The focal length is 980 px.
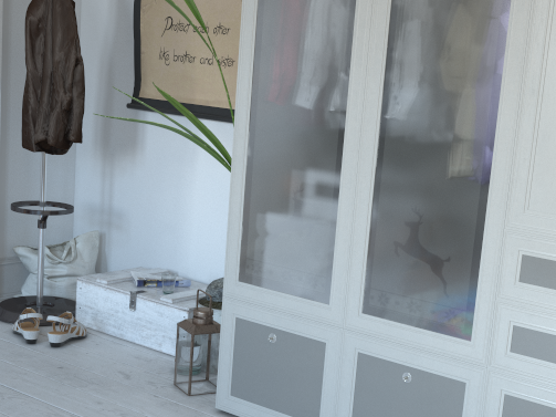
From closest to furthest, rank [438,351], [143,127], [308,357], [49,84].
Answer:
[438,351] → [308,357] → [49,84] → [143,127]

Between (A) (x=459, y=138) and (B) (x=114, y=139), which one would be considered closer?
(B) (x=114, y=139)

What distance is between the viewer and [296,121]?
5.52m

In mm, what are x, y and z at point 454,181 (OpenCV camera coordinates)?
(959, -144, 5275)

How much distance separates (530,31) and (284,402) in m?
1.35

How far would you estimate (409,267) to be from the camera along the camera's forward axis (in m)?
5.14

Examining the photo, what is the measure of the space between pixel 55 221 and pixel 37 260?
0.94 ft

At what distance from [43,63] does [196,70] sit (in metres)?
0.61

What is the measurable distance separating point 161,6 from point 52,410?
1.87 meters

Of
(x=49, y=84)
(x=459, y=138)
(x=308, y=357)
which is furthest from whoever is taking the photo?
(x=459, y=138)

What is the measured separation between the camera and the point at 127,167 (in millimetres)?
4497

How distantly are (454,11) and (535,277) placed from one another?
303 cm

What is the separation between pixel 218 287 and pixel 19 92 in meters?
1.42

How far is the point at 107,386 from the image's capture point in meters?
3.41

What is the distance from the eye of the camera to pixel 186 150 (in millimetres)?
4260

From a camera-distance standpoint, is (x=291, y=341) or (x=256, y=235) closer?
(x=291, y=341)

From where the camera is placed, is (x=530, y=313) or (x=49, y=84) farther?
(x=49, y=84)

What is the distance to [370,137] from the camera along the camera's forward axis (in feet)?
9.09

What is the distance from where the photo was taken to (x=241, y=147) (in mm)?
3076

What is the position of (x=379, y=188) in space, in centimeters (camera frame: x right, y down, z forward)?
(60, -12, 572)

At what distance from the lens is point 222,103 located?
160 inches

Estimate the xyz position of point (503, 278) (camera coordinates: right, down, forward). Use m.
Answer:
(0.59, 0.18, 2.53)

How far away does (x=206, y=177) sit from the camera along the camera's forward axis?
4.20m
